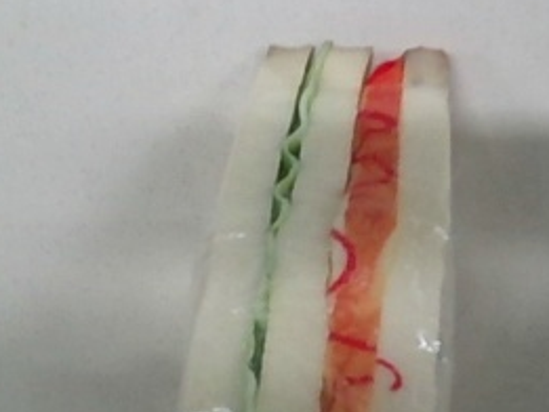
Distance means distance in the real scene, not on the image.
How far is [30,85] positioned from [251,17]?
6.2 centimetres

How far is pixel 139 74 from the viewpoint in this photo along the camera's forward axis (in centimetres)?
21.8

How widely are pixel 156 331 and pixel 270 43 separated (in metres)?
0.087

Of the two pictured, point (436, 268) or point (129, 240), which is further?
point (129, 240)

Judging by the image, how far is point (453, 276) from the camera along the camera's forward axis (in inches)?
8.73

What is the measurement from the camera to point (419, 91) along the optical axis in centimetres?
18.9

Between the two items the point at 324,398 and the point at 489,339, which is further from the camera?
the point at 489,339

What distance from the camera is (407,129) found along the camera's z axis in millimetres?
176

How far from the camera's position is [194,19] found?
0.213m

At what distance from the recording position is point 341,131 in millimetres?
176

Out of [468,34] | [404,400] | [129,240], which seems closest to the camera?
[404,400]

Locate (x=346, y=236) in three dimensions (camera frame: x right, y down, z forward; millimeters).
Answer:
(14, 6, 152)

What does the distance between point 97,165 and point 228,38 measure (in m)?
0.049

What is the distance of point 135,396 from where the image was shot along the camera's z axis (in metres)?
0.240

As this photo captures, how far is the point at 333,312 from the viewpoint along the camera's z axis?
0.468ft

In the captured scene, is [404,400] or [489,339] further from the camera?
[489,339]

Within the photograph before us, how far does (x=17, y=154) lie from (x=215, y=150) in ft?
0.177

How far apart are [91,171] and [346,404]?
0.117m

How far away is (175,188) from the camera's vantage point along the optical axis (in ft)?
0.735

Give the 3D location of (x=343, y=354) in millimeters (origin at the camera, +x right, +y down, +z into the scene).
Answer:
(12, 25, 139)

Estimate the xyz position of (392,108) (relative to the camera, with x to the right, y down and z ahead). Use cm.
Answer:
(2.7, -2.2, 18.2)

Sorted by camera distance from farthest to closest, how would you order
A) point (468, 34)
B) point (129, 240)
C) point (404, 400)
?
point (129, 240) > point (468, 34) > point (404, 400)

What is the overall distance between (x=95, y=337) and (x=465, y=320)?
0.343 feet
